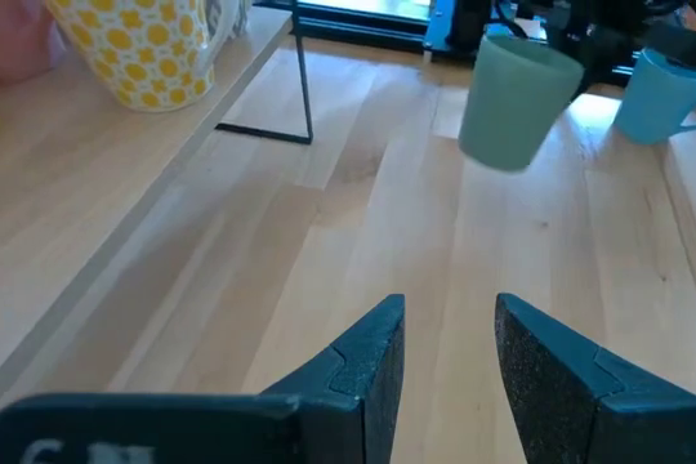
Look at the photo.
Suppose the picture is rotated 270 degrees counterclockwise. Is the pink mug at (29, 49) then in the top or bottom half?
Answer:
top
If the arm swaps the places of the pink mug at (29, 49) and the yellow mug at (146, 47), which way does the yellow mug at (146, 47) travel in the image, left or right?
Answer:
left
